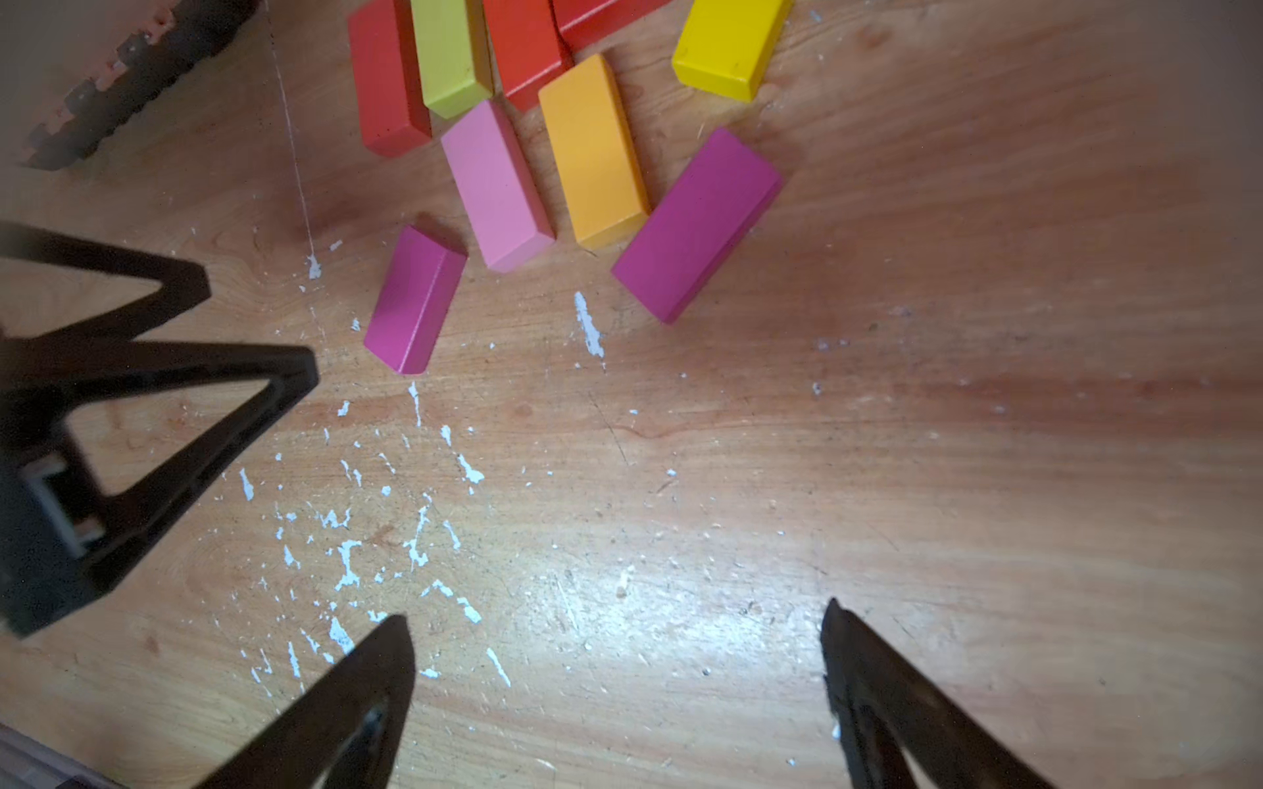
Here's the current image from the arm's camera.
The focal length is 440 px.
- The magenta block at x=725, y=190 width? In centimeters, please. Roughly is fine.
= 3
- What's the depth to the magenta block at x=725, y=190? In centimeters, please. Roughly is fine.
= 15
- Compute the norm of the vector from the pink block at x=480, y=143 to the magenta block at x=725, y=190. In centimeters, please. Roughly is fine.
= 11
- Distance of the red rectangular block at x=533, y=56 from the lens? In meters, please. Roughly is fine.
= 0.18
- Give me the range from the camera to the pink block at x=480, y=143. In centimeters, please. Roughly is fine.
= 19
